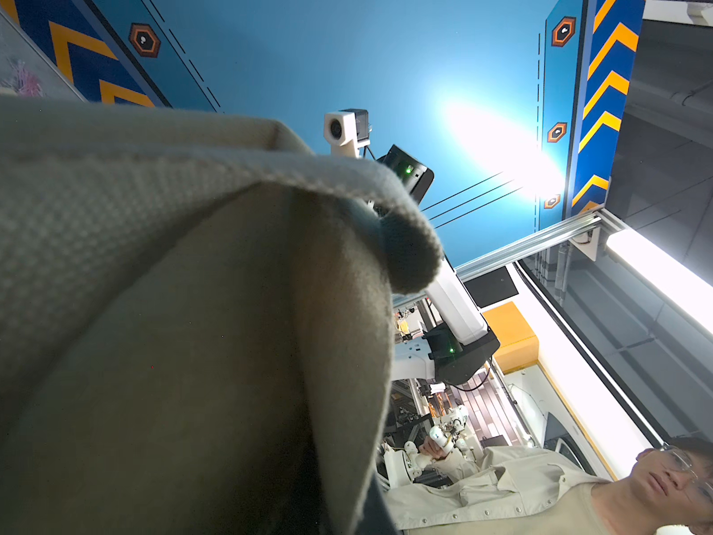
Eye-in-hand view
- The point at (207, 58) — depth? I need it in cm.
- From where the picture was taken, the point at (207, 58) is about 49.5 centimeters away.
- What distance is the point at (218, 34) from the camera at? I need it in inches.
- The point at (218, 34) sits 18.8 inches from the camera.
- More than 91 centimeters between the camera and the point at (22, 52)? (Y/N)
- N
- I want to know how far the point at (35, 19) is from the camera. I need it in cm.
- The distance from the camera to the point at (35, 19) is 42.5 centimeters.
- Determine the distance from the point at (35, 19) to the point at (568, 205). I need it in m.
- Measured in 3D, the distance from the point at (35, 19) to the point at (568, 205) is 1.172 meters.
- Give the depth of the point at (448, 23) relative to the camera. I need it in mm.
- The camera sees the point at (448, 23) at a depth of 525 millimeters.
